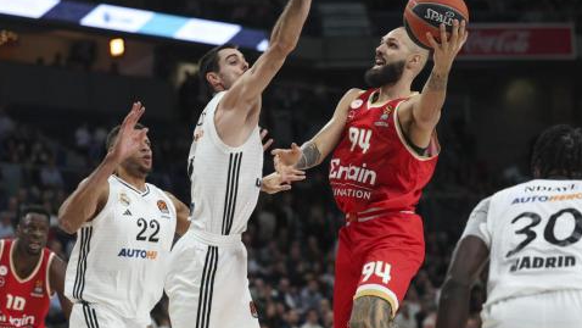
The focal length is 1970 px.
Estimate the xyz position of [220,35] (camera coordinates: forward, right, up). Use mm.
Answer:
(41349, -1472, 2689)

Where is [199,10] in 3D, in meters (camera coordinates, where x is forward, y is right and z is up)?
(41.38, -1.93, 3.23)

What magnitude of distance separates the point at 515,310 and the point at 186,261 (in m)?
4.47

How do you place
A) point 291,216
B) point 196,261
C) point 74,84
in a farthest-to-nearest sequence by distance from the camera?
point 74,84 > point 291,216 > point 196,261

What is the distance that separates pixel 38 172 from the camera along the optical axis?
3231 centimetres

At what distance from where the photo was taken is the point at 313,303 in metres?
28.2

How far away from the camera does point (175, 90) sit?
49.2m

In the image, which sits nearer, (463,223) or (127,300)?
(127,300)

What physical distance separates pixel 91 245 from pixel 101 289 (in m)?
0.32

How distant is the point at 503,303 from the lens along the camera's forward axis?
763 centimetres

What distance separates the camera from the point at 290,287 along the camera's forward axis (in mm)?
29191

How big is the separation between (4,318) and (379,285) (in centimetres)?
475

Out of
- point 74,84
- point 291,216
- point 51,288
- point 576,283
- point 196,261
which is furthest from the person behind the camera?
point 74,84

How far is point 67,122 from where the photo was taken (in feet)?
149

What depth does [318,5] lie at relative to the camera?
5066 centimetres

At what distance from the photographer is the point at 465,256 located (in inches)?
300

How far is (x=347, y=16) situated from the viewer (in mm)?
48882

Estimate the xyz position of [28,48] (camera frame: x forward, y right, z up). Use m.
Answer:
(48.01, -6.40, 2.82)

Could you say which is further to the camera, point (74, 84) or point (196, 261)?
point (74, 84)

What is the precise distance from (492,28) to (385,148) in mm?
34816

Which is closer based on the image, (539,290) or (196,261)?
(539,290)

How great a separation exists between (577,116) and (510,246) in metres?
48.7

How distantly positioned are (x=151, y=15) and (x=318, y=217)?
557cm
